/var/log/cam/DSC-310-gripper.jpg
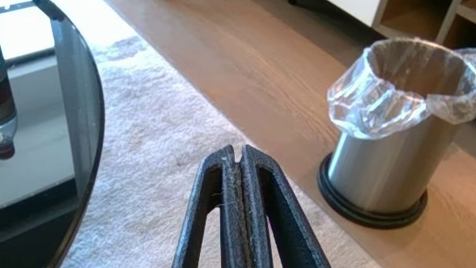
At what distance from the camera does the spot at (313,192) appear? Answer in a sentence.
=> In this image, the depth of the spot at (313,192) is roughly 113.0 cm.
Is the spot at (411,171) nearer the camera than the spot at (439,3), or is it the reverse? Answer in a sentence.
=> In this photo, of the spot at (411,171) and the spot at (439,3), the one closer to the camera is the spot at (411,171).
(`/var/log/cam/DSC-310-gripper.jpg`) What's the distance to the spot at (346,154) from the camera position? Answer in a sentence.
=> Seen from the camera, the spot at (346,154) lies at a depth of 106.1 cm.
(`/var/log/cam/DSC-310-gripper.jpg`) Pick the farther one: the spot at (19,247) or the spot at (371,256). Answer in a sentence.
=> Of the spot at (19,247) and the spot at (371,256), the more distant from the viewpoint is the spot at (371,256).
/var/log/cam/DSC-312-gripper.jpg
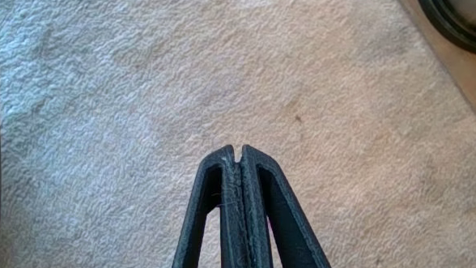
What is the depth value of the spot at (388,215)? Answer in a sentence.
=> Seen from the camera, the spot at (388,215) lies at a depth of 68.9 cm.
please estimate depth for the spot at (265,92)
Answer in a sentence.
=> The distance from the camera to the spot at (265,92) is 70.7 cm.
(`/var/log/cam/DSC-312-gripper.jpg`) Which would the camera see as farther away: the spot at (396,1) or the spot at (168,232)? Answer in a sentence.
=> When the spot at (396,1) and the spot at (168,232) are compared by camera distance, the farther is the spot at (396,1).
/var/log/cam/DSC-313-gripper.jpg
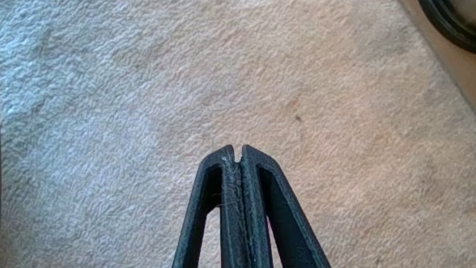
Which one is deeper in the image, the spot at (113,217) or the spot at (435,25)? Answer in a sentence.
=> Of the spot at (435,25) and the spot at (113,217), the more remote from the camera is the spot at (435,25).
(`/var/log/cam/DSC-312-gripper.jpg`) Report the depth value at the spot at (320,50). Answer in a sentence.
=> The photo places the spot at (320,50) at a depth of 72.7 cm.
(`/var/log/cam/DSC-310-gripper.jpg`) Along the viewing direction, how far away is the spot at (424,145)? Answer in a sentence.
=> Seen from the camera, the spot at (424,145) lies at a depth of 95.0 cm.
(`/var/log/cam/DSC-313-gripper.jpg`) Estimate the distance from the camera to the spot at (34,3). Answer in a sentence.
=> In camera coordinates, the spot at (34,3) has a depth of 70.2 cm.
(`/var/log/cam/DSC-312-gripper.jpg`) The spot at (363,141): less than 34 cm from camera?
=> Nope
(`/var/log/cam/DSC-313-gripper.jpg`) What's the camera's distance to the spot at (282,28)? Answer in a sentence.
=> Seen from the camera, the spot at (282,28) lies at a depth of 72.8 cm.
